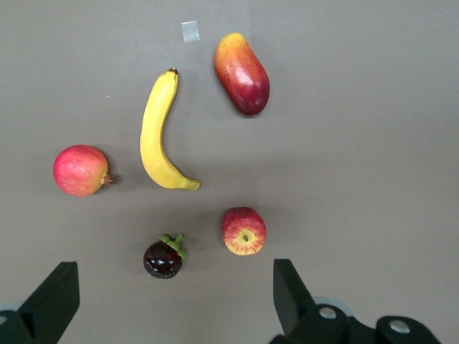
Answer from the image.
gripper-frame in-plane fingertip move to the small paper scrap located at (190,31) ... 0.003 m left and 0.201 m up
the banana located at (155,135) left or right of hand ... Left
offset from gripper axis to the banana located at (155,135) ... 0.054 m left and 0.044 m up
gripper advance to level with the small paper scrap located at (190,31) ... 0.355 m
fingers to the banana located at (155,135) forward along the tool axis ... 0.332 m
